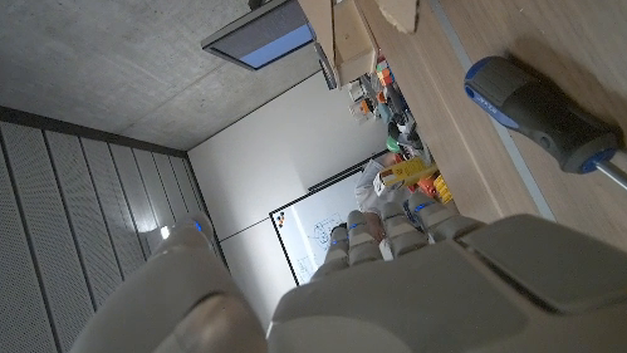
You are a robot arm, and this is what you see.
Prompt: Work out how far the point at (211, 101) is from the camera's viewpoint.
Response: About 206.6 cm.

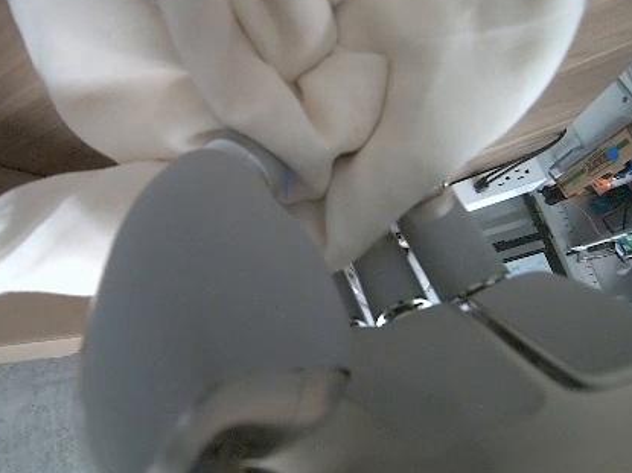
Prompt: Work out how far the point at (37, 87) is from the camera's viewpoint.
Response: About 19.0 cm.

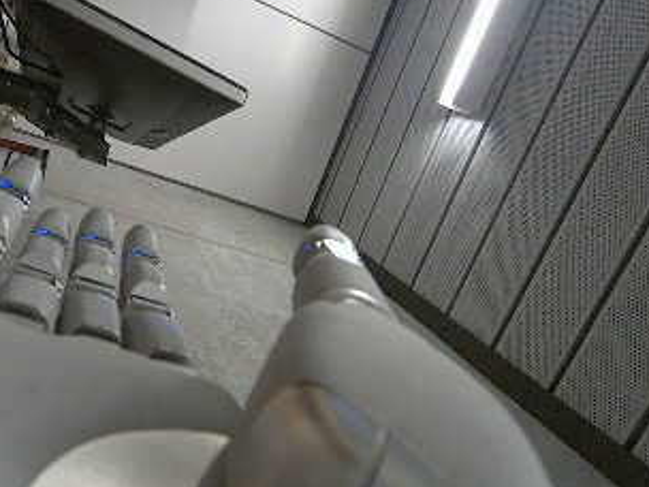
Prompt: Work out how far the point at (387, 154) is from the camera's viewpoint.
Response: About 224.3 cm.

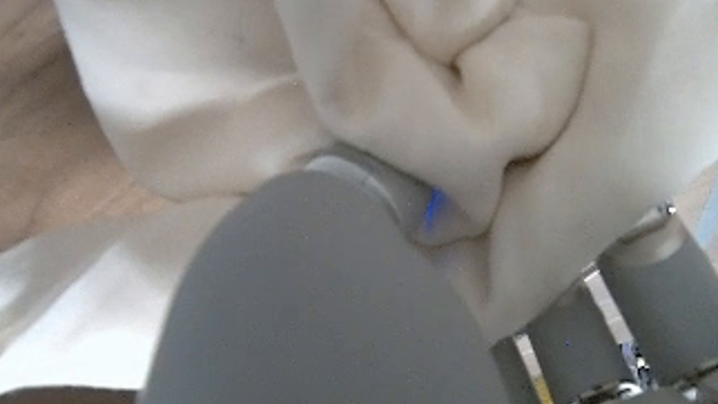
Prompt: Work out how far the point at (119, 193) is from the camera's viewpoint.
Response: About 18.4 cm.

